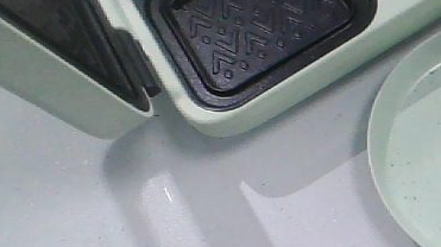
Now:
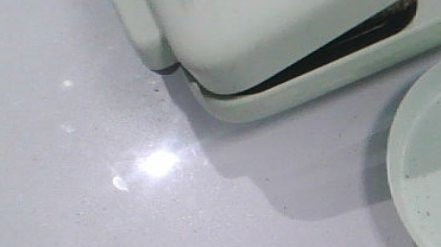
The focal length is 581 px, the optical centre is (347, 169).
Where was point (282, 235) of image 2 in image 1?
[281, 235]
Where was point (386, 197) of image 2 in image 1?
[373, 188]
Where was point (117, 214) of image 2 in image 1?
[132, 233]
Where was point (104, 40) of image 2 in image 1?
hidden
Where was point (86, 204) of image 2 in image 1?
[105, 228]
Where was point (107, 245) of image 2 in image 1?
out of view
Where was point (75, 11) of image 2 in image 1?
hidden
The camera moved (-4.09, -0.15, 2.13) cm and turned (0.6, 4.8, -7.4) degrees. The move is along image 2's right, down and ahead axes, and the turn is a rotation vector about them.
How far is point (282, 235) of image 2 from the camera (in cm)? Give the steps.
Same point in image 1: (281, 235)
Lens distortion: small
Without the rotation = (281, 235) rotated by (-0.6, -4.8, 7.4) degrees = (223, 230)
Parallax in x = 223 − 282 = -59 px
Pixels from centre = 223 − 347 = -124 px
Depth = (focal length × move right − pixels from centre × move ahead) / parallax = (581 × (-4.09) − (-124) × 2.13) / (-59) = (-2376.29 − (-264.12)) / (-59) = -2112.17 / (-59) = 35.8 cm
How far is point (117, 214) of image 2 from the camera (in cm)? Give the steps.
Same point in image 1: (132, 233)
Lens distortion: small
Without the rotation = (132, 233) rotated by (-0.6, -4.8, 7.4) degrees = (67, 209)
Parallax in x = 67 − 117 = -50 px
Pixels from centre = 67 − 347 = -280 px
Depth = (focal length × move right − pixels from centre × move ahead) / parallax = (581 × (-4.09) − (-280) × 2.13) / (-50) = (-2376.29 − (-596.4)) / (-50) = -1779.89 / (-50) = 35.6 cm
